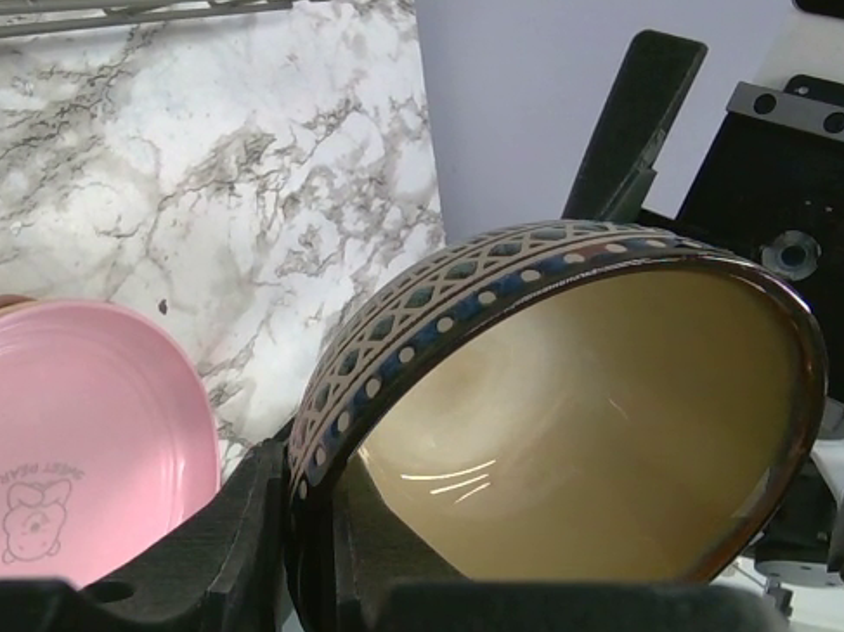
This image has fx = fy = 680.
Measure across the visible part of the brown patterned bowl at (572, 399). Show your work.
Real size ~ 10.5 cm
Edges: (293, 432), (824, 382)
Size in the image = sqrt((824 - 293)**2 + (432 - 382)**2) = 533 px
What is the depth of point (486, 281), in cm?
10.7
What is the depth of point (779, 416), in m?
0.143
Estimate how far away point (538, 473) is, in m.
0.174
